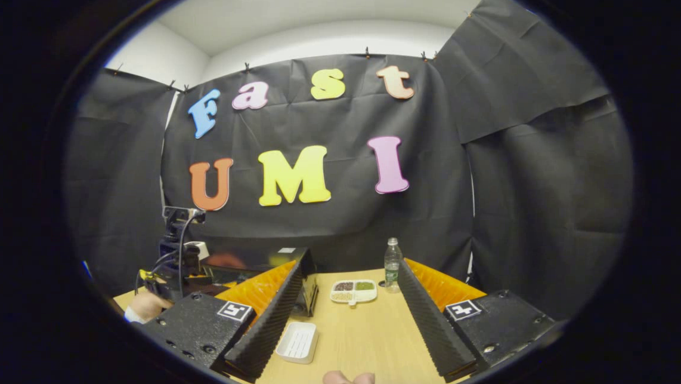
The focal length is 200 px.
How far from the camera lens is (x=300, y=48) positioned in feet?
3.460

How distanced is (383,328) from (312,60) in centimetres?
154.6

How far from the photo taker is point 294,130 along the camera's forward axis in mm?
946

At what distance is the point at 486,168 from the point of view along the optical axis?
71.0cm

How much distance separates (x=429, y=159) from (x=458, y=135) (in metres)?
0.257

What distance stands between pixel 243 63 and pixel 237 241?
4.770 feet

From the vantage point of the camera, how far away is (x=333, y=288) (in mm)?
616

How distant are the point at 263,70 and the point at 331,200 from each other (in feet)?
3.568

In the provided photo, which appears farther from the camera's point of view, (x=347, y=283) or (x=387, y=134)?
(x=387, y=134)

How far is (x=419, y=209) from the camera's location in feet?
2.915

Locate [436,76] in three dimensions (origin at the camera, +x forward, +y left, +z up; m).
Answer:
(0.926, -0.620, 0.851)

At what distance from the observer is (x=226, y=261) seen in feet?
1.586

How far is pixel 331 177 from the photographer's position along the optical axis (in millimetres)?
916

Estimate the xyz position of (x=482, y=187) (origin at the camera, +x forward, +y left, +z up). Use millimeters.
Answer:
(753, -690, 22)

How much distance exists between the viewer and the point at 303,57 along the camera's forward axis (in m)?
1.003

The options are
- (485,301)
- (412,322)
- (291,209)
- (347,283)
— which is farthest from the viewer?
(291,209)

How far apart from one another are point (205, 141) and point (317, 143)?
70.2cm

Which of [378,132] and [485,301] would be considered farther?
[378,132]

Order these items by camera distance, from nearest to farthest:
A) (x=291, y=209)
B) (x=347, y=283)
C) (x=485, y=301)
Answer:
(x=485, y=301), (x=347, y=283), (x=291, y=209)

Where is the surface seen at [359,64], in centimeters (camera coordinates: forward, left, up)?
(98.4, -11.5, 92.6)

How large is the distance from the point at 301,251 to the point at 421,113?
948 millimetres

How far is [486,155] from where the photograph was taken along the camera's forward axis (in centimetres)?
69.5
